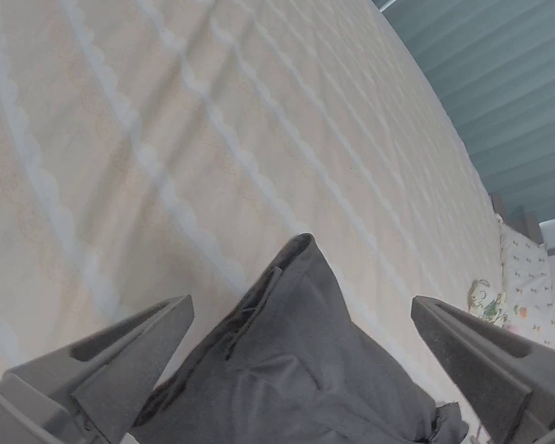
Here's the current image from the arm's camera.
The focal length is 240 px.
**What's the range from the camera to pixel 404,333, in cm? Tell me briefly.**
30.0 cm or so.

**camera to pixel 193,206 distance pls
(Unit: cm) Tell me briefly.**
17.8 cm, roughly.

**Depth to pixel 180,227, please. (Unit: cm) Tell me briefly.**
17.0 cm or so.

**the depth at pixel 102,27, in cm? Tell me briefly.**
The depth is 14.7 cm.

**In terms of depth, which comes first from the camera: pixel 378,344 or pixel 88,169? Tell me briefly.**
Pixel 88,169, it seems.

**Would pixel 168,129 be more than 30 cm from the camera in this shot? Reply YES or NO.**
NO

